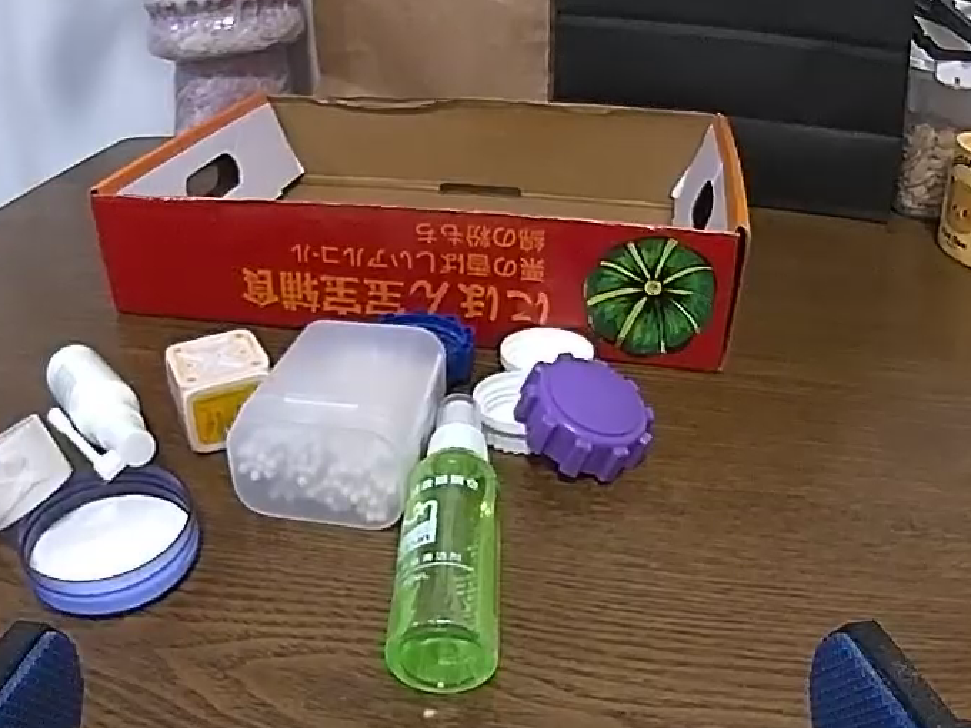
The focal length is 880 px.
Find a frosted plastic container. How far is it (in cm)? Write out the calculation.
Pixel: (330, 433)
Edge pixels: (241, 408), (428, 433)
Apparent size = sqrt((428 - 241)**2 + (433 - 408)**2) = 189 px
Physical size ~ 6.6 cm
Depth = focal length * physical size / apparent size = 880 * 6.6 / 189 = 30.7 cm
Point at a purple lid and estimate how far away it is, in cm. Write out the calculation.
Pixel: (584, 413)
Edge pixels: (519, 410), (651, 426)
Apparent size = sqrt((651 - 519)**2 + (426 - 410)**2) = 133 px
Physical size ~ 5.0 cm
Depth = focal length * physical size / apparent size = 880 * 5.0 / 133 = 33.1 cm
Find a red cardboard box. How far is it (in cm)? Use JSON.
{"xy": [290, 207], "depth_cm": 39.7}
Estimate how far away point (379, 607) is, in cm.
27.2
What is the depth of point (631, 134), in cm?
55.9
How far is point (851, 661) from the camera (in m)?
0.10
